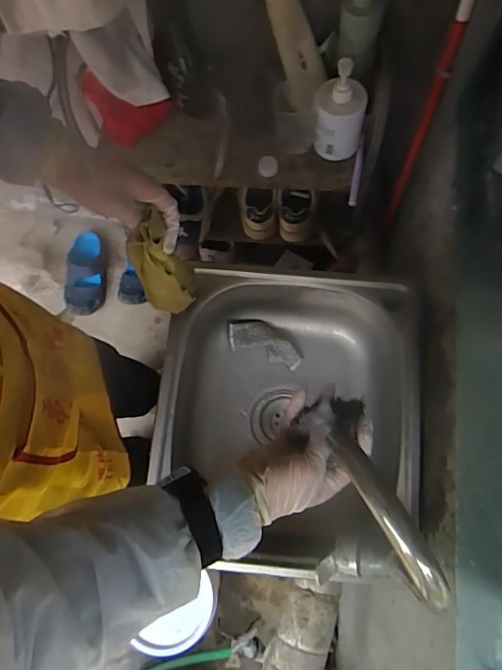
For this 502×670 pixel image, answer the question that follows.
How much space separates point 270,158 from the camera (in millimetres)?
824

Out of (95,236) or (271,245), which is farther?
(95,236)

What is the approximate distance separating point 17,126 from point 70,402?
0.31 m

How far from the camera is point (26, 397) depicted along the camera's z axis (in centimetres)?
44.8

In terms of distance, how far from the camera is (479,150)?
0.79 meters

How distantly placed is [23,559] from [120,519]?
71 mm

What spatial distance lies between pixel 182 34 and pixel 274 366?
0.55 metres

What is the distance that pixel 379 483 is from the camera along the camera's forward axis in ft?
1.18

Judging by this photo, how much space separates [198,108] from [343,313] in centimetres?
48.3

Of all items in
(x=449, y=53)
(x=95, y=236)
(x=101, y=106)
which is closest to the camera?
(x=449, y=53)

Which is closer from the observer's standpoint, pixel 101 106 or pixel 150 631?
pixel 101 106

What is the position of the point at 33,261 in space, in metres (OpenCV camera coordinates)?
(-0.657, -0.222, 1.409)

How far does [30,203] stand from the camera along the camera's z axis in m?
1.49

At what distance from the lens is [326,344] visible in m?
0.80

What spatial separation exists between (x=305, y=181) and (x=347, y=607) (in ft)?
3.21

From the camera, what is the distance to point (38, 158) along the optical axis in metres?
0.38

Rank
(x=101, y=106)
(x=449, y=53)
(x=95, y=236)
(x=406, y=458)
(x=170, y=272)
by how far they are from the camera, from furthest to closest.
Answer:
1. (x=95, y=236)
2. (x=101, y=106)
3. (x=449, y=53)
4. (x=406, y=458)
5. (x=170, y=272)

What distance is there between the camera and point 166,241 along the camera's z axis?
1.583ft

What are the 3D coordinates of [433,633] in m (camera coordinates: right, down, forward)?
(0.205, 0.335, 0.503)

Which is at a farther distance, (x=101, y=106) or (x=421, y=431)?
(x=101, y=106)

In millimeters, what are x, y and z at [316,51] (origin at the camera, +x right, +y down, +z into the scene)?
(112, -482, 789)

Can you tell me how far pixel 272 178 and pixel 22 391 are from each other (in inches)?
22.21

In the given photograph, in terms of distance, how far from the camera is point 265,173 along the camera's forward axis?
812 mm
